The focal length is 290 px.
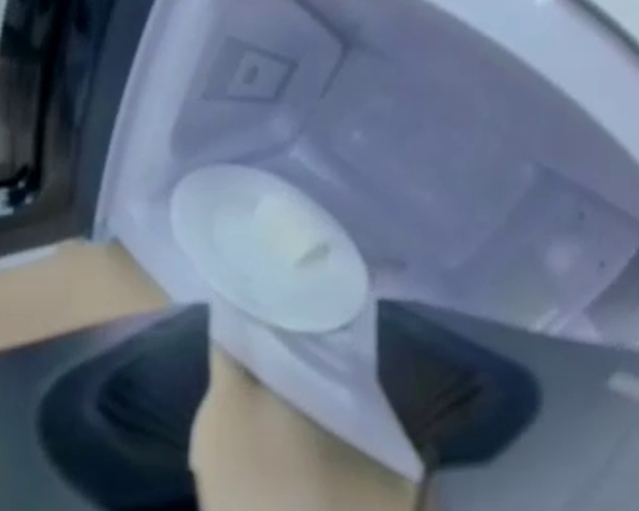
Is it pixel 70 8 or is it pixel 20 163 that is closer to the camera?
pixel 70 8

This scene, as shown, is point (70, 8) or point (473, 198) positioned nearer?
point (70, 8)

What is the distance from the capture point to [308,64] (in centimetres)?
27.5

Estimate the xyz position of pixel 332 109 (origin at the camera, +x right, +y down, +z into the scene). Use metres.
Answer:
(0.019, -0.185, 0.341)

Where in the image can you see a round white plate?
[270,244]

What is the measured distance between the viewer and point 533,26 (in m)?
0.062

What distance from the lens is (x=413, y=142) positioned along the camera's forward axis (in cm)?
33.1

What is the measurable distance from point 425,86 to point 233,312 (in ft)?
1.009

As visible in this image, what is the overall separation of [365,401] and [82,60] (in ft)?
0.735

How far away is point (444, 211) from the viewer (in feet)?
1.177

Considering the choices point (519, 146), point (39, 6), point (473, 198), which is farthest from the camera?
point (473, 198)

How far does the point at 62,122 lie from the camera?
0.098 m

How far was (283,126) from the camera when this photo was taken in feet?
1.103

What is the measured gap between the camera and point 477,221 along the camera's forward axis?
1.143 ft

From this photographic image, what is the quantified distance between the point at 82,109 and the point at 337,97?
0.301m

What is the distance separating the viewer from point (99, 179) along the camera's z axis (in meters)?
0.138

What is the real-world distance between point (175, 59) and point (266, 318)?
14.2 cm

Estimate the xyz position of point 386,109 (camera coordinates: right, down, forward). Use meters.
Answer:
(0.085, -0.173, 0.320)
